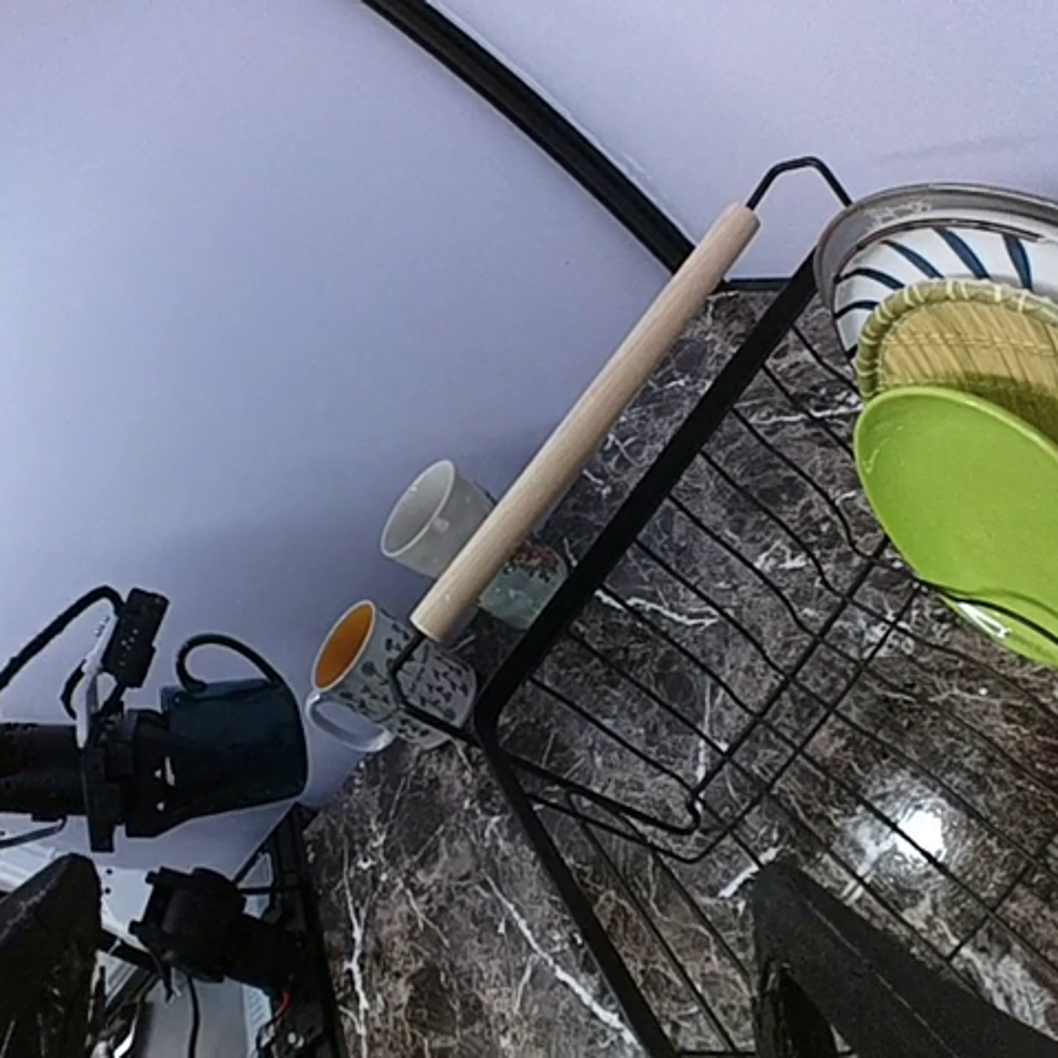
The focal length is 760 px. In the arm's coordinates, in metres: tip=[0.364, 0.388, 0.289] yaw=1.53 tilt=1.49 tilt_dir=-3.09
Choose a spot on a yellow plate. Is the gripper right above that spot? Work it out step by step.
Yellow plate: at (992, 331)
Spot straight below the gripper: below the picture
Error right in the picture ≈ 0.163 m
Error up in the picture ≈ 0.163 m
Picture right, in the arm's axes = (cos(yaw), sin(yaw)) = (cos(1.53), sin(1.53)) = (0.041, 0.999)
Picture up, in the arm's axes = (-sin(yaw), cos(yaw)) = (-0.999, 0.041)
Move = error right · picture right + error up · picture up = 0.163 · (0.041, 0.999) + 0.163 · (-0.999, 0.041) = (-0.156, 0.170) m
Target = tip + move = (0.364, 0.388) + (-0.156, 0.170) = (0.208, 0.558) m
Length of the move = √((-0.156)² + 0.170²) = 0.231 m
Lined up (within 0.02 m)? 0.231 ≥ 0.02, so no
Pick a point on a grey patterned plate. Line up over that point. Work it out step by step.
Grey patterned plate: at (973, 234)
Spot straight below the gripper: below the picture
Error right in the picture ≈ 0.175 m
Error up in the picture ≈ 0.162 m
Picture right, in the arm's axes = (cos(yaw), sin(yaw)) = (cos(1.53), sin(1.53)) = (0.041, 0.999)
Picture up, in the arm's axes = (-sin(yaw), cos(yaw)) = (-0.999, 0.041)
Move = error right · picture right + error up · picture up = 0.175 · (0.041, 0.999) + 0.162 · (-0.999, 0.041) = (-0.155, 0.181) m
Target = tip + move = (0.364, 0.388) + (-0.155, 0.181) = (0.209, 0.569) m
Length of the move = √((-0.155)² + 0.181²) = 0.238 m
Lined up before moving (within 0.02 m)? 0.238 ≥ 0.02, so no
